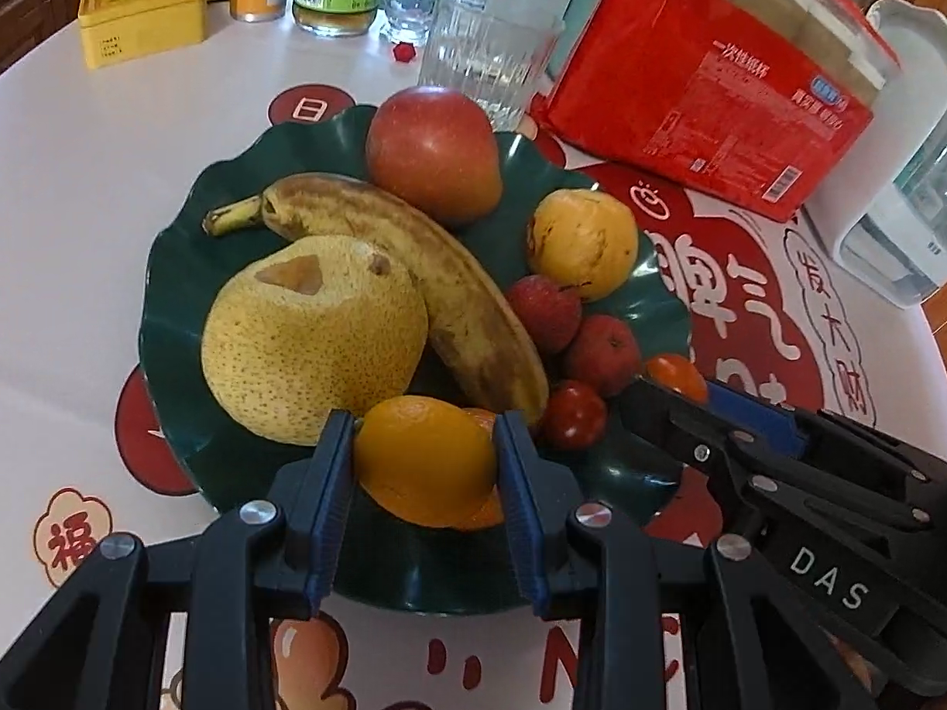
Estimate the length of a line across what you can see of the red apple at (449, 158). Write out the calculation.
Real size ≈ 6.5 cm
Edges: (375, 114), (502, 189)
Size in the image = √((502 − 375)² + (189 − 114)²) = 147 px
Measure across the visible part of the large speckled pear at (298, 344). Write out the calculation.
Real size ≈ 7.0 cm
Edges: (212, 393), (415, 279)
Size in the image = √((415 − 212)² + (393 − 279)²) = 233 px
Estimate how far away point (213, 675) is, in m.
0.042
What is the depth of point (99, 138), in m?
0.232
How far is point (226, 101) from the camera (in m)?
0.272
